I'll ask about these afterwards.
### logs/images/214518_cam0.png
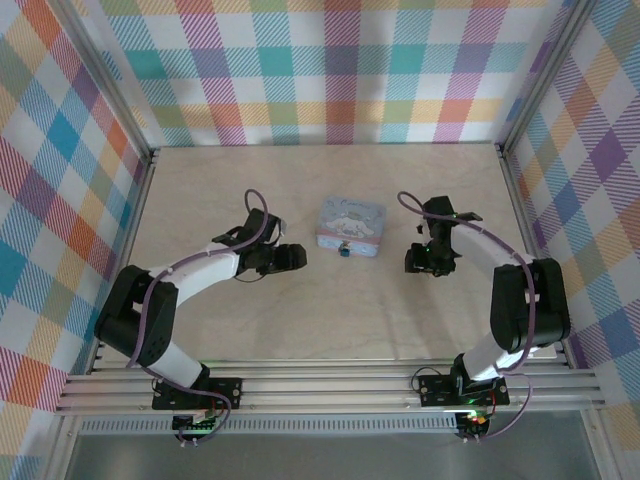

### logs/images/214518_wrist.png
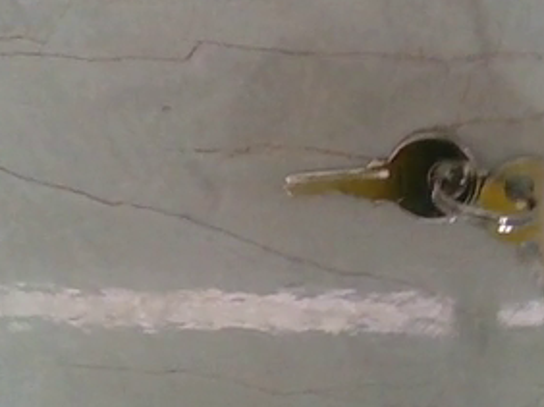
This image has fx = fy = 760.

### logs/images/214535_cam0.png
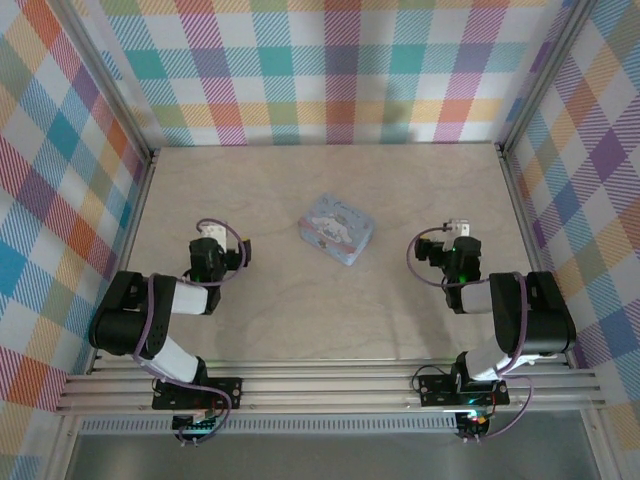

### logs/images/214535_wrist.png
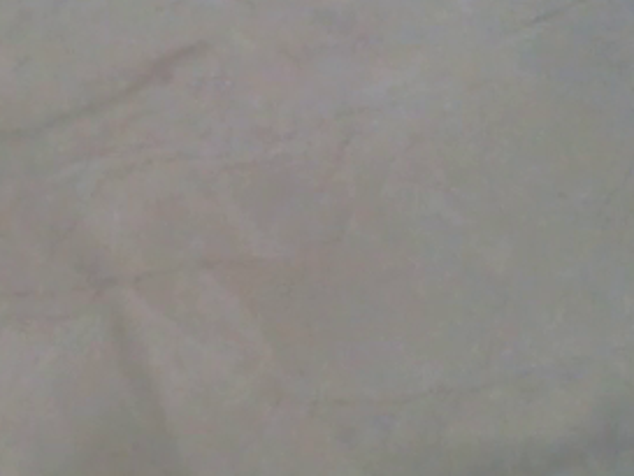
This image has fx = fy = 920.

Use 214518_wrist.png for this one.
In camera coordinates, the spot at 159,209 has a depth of 129 mm.
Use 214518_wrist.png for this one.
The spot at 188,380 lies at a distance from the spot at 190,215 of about 33 mm.
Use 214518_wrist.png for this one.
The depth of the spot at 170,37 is 117 mm.
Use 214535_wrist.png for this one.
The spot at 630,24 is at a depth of 244 mm.
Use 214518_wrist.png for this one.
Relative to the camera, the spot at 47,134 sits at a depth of 128 mm.
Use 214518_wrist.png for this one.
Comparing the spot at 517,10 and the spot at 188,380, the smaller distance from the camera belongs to the spot at 517,10.
